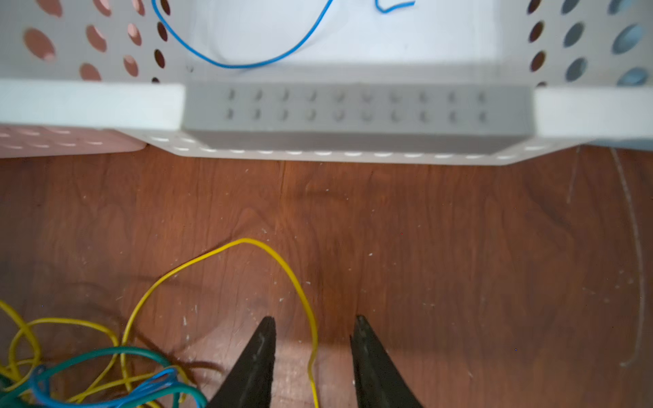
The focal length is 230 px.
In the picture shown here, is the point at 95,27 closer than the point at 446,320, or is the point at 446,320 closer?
the point at 95,27

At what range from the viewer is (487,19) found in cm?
13.6

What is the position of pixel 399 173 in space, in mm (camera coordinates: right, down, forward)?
(49, -14, 133)

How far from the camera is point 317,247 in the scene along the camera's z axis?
129 mm

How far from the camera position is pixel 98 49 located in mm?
88

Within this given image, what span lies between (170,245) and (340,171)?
0.344 ft

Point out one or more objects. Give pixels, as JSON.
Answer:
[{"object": "loose yellow cable", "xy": [275, 254]}]

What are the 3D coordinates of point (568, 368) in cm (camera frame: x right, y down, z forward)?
(13.4, 8.3, 12.1)

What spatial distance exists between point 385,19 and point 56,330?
253mm

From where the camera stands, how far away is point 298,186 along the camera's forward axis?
13.3 centimetres

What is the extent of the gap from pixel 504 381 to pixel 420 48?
17.9 centimetres

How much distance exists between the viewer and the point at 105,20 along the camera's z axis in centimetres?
9.1

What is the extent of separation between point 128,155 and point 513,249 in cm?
22.8

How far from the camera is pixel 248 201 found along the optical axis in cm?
13.2

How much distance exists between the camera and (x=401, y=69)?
0.135 metres

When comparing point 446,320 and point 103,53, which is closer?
point 103,53

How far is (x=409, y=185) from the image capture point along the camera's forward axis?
0.433ft
